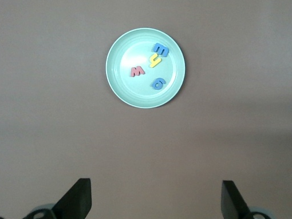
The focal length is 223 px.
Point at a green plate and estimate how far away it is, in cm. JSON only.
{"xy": [120, 82], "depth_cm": 57.8}
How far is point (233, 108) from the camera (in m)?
0.593
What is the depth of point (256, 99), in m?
0.589
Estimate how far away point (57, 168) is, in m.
0.626
